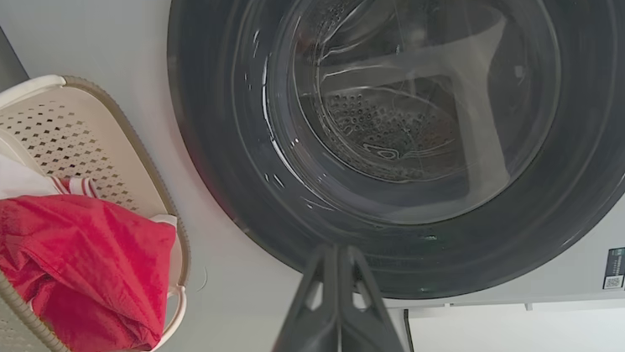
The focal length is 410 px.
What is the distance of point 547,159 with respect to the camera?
1.266 ft

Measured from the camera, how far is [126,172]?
1.508 ft

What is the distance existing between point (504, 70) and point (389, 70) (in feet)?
0.374

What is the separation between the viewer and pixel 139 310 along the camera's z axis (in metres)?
0.397

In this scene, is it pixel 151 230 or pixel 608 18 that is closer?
pixel 608 18

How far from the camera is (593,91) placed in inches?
13.26

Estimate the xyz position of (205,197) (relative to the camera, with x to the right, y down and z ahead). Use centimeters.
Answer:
(-12.3, 2.7, 48.1)

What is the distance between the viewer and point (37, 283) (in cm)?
36.5

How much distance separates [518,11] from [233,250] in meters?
0.399

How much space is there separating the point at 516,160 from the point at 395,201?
14.0cm

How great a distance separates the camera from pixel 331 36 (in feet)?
1.431

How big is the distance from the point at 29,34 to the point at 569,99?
20.31 inches

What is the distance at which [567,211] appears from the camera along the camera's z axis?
38.0 cm

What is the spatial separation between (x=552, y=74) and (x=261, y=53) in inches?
10.83

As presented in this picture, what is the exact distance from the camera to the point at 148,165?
0.462 m

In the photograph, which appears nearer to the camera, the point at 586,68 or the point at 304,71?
the point at 586,68

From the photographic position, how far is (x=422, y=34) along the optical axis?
1.380 ft

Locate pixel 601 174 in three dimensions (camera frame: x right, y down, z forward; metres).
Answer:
(0.259, -0.002, 0.354)

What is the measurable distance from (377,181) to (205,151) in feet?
0.649

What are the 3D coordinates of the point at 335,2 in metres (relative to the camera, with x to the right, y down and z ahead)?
(0.024, -0.168, 0.414)
